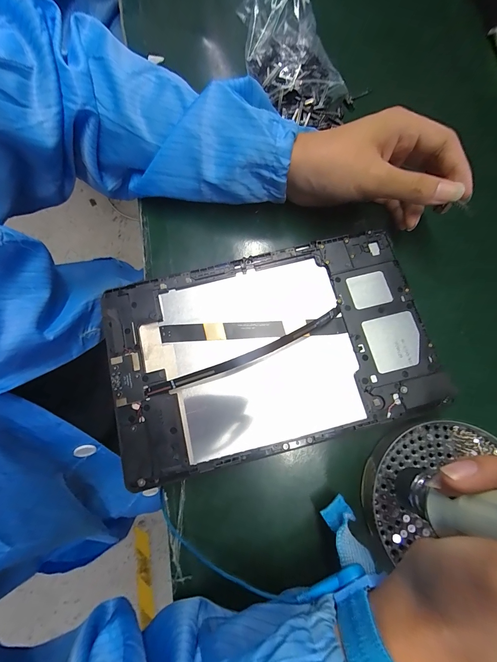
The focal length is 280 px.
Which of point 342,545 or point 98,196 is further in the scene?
point 98,196

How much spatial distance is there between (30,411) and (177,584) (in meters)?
0.177

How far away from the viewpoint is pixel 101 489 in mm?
332

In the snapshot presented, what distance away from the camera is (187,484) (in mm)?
220

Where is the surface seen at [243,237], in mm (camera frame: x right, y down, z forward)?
(-6, -99, 299)

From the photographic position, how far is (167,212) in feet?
0.901

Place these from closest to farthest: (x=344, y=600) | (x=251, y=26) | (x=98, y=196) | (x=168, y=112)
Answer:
(x=344, y=600)
(x=168, y=112)
(x=251, y=26)
(x=98, y=196)

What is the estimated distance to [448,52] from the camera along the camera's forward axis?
13.85 inches

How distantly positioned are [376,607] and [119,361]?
0.208 m

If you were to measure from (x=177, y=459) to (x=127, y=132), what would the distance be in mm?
272

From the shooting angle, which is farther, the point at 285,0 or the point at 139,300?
the point at 285,0

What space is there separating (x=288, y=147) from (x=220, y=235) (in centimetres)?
10.1

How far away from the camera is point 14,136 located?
21.4 cm

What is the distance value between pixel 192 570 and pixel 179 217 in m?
0.294

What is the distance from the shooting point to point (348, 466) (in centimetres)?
22.0

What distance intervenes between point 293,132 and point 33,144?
0.206m

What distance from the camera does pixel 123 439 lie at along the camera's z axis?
19.9 cm

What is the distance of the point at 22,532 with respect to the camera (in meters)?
0.201

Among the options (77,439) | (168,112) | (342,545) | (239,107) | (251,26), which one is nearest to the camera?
(342,545)

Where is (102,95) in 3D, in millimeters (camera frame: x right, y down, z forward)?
(-123, -198, 237)

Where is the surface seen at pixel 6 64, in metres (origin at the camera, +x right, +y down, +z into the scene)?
(-0.178, -0.196, 0.207)

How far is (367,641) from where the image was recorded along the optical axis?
0.124 m

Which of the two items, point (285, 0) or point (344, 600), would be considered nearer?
point (344, 600)
